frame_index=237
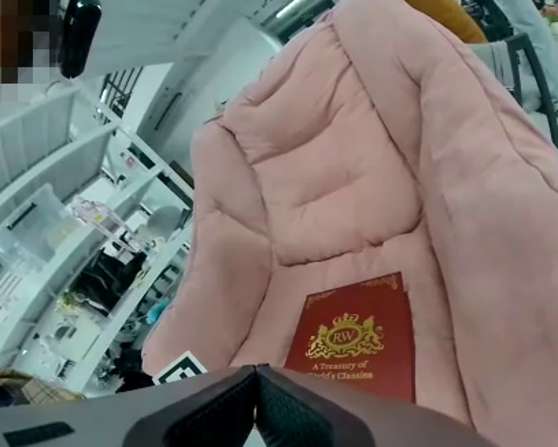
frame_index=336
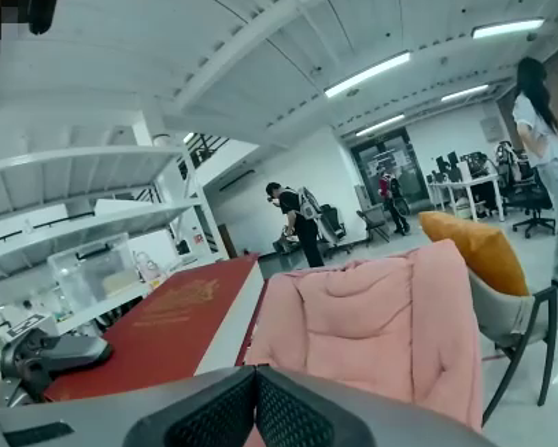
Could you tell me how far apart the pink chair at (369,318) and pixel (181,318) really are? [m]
Somewhere around 0.54 m.
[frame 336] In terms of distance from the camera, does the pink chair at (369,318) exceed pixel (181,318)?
Yes
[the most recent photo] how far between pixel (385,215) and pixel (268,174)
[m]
The distance is about 2.92 m.
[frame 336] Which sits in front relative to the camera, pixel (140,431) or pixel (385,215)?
I'd say pixel (140,431).
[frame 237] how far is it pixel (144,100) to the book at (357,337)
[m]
I get 4.97 m.
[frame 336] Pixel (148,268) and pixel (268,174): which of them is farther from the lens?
Pixel (268,174) is the more distant one.
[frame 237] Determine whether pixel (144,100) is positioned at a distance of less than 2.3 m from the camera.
No
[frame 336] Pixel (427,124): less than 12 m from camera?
Yes
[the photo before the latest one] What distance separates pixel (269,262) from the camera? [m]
Looks like 0.52 m.
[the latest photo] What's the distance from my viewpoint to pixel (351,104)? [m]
I'd say 4.13 m.
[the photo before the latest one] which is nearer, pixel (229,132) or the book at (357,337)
It's the book at (357,337).
